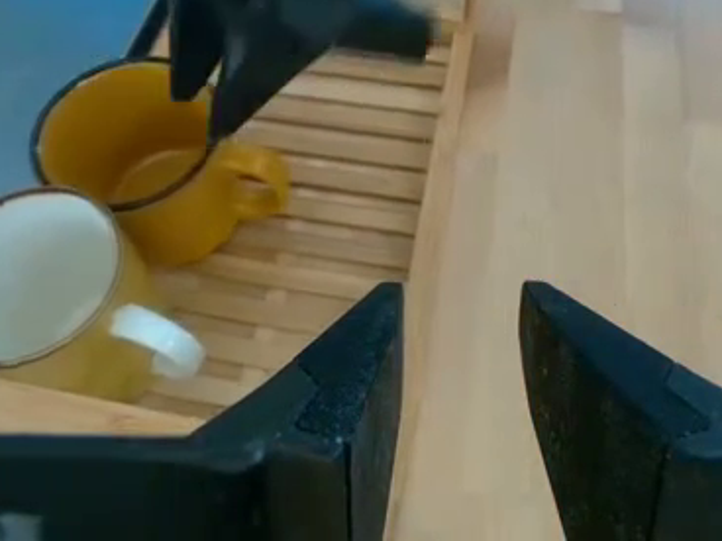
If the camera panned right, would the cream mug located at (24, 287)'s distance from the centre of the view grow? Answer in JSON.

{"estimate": "yes"}

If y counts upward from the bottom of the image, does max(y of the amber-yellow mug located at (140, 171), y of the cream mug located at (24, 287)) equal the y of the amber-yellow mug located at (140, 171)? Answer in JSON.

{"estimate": "yes"}

